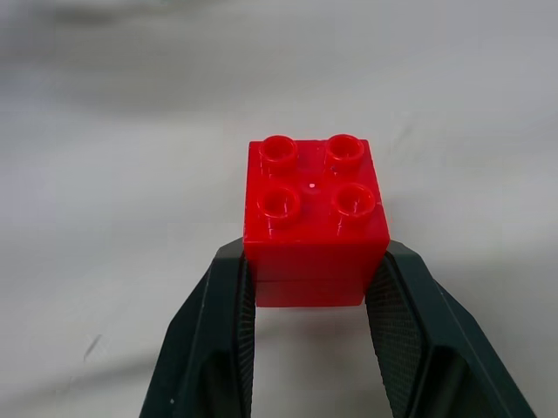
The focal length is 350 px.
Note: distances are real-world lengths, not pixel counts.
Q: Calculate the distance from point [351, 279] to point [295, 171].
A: 2.9 centimeters
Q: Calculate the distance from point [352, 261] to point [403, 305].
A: 1.5 centimeters
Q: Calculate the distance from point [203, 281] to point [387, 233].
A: 4.0 centimeters
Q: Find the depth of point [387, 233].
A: 7.3 centimeters
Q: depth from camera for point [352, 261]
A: 7.7 centimeters
